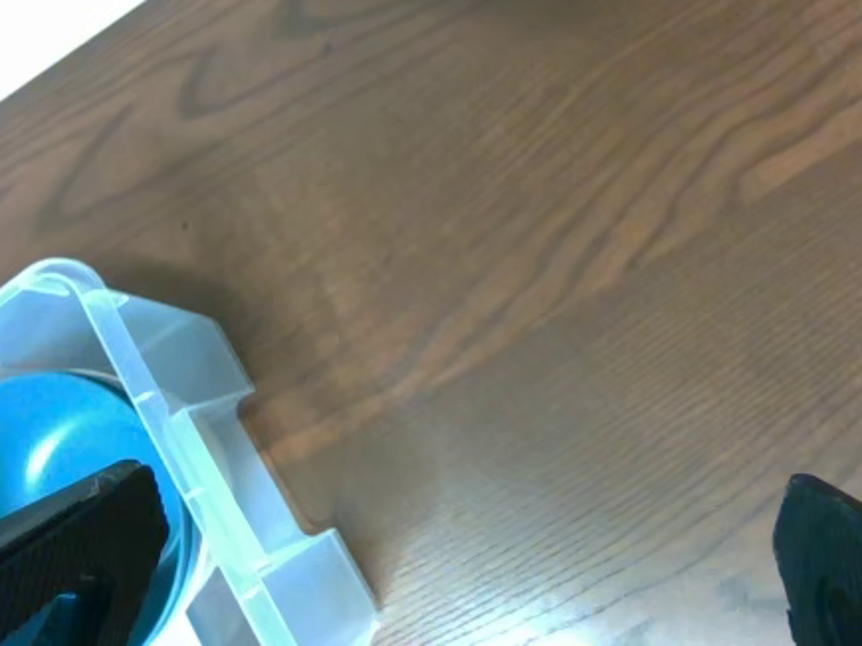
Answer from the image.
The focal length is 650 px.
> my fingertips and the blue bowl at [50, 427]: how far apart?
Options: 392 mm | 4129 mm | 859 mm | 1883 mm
392 mm
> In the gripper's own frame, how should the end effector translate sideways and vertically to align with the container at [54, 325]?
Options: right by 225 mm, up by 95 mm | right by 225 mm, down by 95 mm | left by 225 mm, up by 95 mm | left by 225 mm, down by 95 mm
left by 225 mm, down by 95 mm
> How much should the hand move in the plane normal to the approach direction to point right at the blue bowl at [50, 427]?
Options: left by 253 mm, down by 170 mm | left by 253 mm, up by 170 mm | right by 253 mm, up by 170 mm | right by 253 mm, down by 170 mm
left by 253 mm, down by 170 mm
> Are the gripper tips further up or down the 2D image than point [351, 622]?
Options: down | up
up
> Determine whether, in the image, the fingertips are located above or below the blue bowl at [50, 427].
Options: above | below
below
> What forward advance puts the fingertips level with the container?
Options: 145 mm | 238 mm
238 mm
